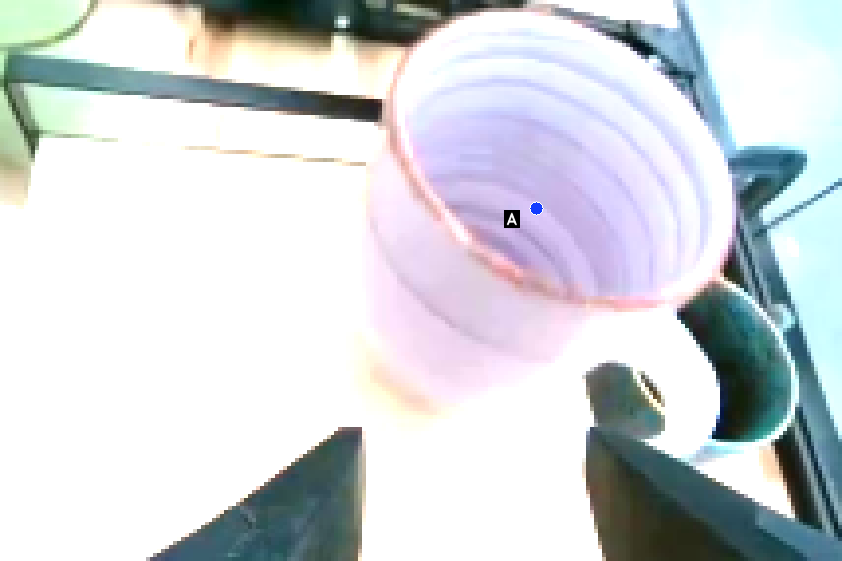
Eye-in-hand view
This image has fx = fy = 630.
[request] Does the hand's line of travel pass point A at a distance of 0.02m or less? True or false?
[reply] false
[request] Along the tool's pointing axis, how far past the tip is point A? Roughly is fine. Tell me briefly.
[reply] Something like 0.11m.
